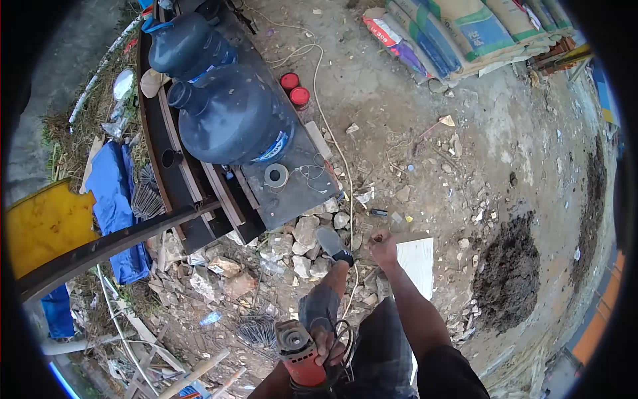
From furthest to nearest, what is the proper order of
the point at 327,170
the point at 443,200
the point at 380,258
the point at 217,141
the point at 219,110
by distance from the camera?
the point at 443,200 > the point at 327,170 > the point at 380,258 > the point at 217,141 > the point at 219,110

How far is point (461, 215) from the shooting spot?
98.6cm

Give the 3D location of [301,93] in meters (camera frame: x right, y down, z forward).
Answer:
(-0.080, -0.539, 0.892)

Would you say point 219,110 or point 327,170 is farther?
point 327,170

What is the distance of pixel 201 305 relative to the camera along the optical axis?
3.679ft

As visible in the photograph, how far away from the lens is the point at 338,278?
0.81m

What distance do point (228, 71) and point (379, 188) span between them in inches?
34.54

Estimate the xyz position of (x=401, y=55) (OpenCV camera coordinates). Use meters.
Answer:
(0.441, -0.778, 0.795)

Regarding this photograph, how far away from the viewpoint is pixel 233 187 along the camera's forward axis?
81.1 centimetres

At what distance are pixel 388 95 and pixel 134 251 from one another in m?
1.76

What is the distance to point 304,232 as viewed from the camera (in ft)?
3.39

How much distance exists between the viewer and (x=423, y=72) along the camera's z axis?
30.17 inches

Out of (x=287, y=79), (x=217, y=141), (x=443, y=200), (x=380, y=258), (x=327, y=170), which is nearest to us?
(x=217, y=141)

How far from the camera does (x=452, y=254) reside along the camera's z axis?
3.298 ft

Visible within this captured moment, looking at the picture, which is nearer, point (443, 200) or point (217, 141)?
point (217, 141)

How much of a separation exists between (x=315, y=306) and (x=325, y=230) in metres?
0.42

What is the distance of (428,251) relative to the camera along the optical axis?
31.27 inches

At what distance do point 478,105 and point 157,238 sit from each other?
2265 mm

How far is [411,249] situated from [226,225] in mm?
801

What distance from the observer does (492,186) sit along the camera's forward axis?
3.148 ft

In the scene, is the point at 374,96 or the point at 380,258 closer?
the point at 380,258

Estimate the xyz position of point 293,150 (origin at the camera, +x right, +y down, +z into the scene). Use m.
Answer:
(-0.092, -0.197, 0.742)

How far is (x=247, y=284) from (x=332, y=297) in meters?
0.61
